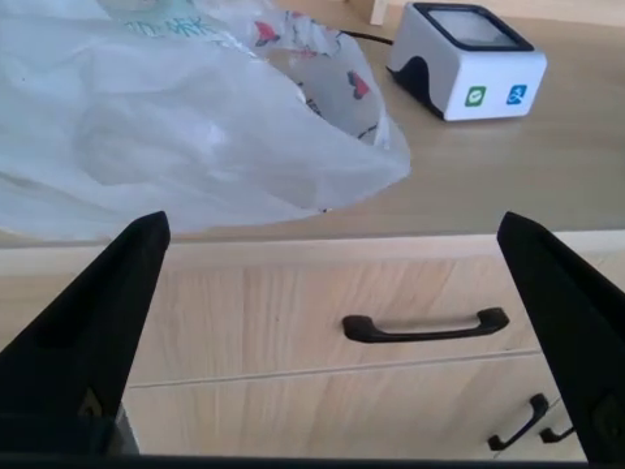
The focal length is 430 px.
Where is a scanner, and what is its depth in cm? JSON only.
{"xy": [461, 59], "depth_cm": 32.4}
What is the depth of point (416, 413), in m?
0.40
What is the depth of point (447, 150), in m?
0.32
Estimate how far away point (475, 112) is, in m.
0.35
